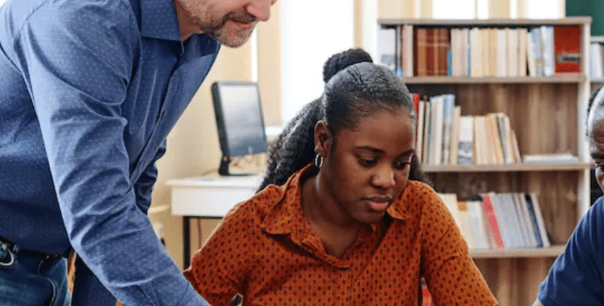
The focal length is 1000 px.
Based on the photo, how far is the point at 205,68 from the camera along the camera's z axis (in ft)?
5.96

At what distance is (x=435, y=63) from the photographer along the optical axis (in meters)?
4.48

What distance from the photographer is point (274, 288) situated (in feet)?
6.18

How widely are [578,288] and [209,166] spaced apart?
3983 mm

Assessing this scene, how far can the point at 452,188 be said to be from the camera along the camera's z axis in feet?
15.1

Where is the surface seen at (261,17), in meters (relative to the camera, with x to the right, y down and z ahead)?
(-0.06, -0.21, 1.55)

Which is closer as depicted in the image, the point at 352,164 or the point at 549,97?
the point at 352,164

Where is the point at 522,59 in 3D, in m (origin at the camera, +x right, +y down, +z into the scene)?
(0.99, -0.42, 4.44)

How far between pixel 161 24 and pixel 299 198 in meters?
0.50

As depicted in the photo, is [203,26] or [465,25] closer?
[203,26]

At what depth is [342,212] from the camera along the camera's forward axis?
191cm

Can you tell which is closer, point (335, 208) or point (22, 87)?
point (22, 87)

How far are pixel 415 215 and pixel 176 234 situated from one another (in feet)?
11.0

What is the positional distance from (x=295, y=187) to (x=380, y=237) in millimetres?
193

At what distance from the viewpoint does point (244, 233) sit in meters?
1.90

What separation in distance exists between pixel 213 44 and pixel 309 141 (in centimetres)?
56

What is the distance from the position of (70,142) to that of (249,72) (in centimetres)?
447

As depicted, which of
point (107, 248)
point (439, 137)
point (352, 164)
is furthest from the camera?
point (439, 137)

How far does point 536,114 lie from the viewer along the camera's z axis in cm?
455

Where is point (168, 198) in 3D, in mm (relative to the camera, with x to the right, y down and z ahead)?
(-670, 226, 5060)

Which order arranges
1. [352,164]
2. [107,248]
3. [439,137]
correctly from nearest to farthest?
[107,248] → [352,164] → [439,137]

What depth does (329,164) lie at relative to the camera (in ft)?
6.23

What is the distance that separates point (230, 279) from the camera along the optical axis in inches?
73.9
